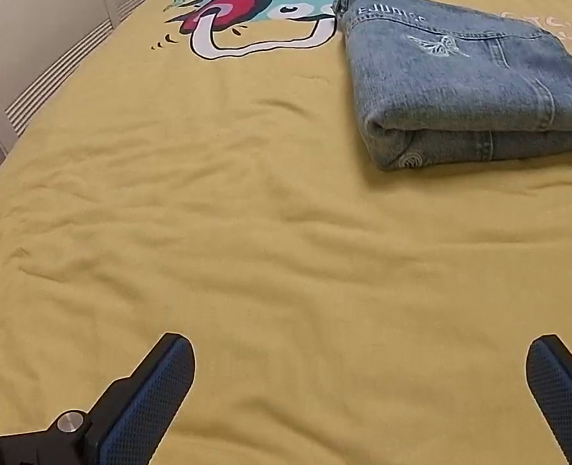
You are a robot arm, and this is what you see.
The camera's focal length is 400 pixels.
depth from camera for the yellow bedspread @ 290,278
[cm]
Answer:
28.3 cm.
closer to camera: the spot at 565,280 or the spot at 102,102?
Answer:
The spot at 565,280.
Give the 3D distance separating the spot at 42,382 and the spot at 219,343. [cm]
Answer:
16.3 cm.
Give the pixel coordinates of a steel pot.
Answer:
Not found.
